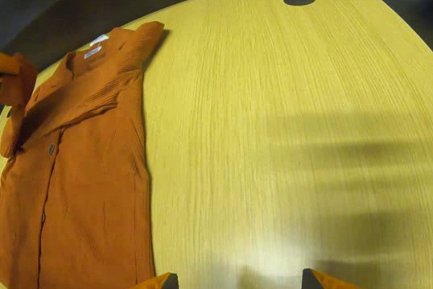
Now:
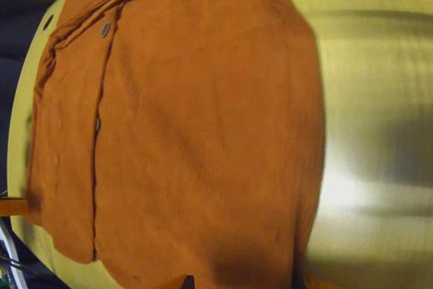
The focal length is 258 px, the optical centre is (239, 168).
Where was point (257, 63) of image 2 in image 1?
[123, 196]
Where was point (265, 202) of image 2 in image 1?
[122, 271]
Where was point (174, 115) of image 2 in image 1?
[84, 221]
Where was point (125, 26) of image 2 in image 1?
[63, 151]
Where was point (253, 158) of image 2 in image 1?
[118, 248]
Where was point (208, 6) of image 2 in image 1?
[106, 152]
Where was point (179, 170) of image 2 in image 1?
[85, 252]
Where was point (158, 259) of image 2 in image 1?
out of view
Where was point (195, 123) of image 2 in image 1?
[93, 227]
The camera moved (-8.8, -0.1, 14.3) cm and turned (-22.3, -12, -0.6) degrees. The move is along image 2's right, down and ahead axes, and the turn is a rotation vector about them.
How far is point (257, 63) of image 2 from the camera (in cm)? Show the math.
Same point in image 1: (123, 196)
Lens distortion: too large to triangulate
Depth ≈ 15.4 cm
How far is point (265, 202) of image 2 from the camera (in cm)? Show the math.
Same point in image 1: (122, 271)
Lens distortion: too large to triangulate
Depth ≈ 15.1 cm
